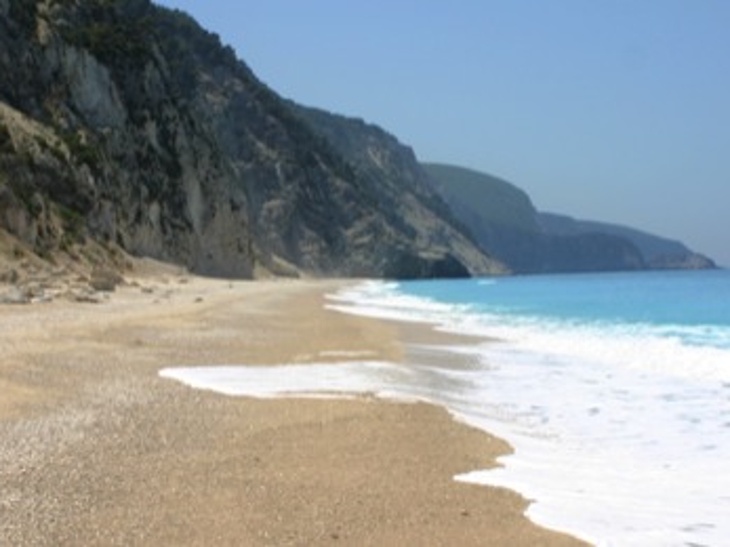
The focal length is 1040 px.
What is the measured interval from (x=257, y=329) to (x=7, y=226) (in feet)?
90.1

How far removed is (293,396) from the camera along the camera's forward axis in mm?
10102

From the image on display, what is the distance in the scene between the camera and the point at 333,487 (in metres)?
5.99

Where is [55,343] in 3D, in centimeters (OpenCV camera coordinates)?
(-428, 98, 1415)

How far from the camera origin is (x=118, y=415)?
323 inches

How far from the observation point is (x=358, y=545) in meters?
4.85

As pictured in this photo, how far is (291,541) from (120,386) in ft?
18.6

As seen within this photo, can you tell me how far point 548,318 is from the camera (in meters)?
29.9

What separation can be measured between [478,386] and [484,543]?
742cm

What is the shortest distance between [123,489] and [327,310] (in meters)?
27.9

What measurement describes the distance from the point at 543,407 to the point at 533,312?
2446cm

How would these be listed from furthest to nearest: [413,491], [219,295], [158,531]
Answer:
[219,295]
[413,491]
[158,531]

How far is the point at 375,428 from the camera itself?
8165mm

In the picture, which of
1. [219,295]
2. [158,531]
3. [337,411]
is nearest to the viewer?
[158,531]

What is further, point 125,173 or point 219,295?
point 125,173

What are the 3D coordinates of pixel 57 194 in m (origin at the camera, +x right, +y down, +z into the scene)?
(-17.07, -4.38, 56.83)

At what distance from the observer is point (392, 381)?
12.1m

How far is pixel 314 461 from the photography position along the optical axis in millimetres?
6750

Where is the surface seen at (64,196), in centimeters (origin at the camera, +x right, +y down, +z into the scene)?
(-1683, -429, 5722)

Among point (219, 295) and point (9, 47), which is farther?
point (9, 47)

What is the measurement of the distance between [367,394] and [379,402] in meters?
0.86

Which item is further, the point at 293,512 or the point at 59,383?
the point at 59,383

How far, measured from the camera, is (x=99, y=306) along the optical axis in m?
25.7
